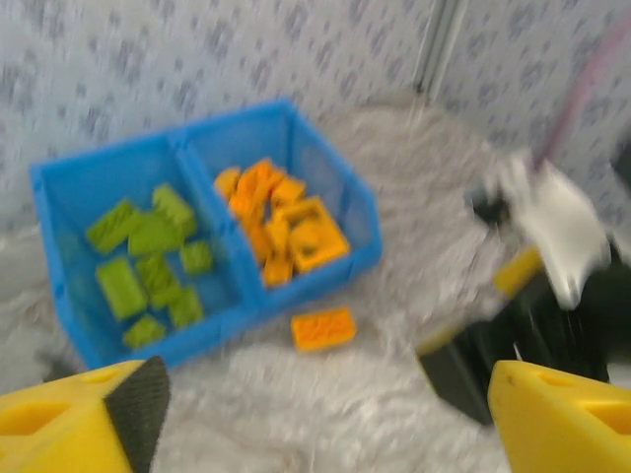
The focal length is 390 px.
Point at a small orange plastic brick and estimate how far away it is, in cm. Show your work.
Pixel: (325, 329)
Endpoints: (293, 335), (354, 324)
Apparent size = √((354 − 293)² + (335 − 324)²) = 62 px
Actual size ≈ 6.7 cm
Distance from the camera = focal length × actual size / apparent size = 390 × 6.7 / 62 = 42.1 cm
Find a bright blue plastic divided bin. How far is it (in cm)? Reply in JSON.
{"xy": [75, 189], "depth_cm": 42.6}
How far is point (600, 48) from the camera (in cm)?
53.7
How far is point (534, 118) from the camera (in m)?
0.656
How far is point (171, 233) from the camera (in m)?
0.474
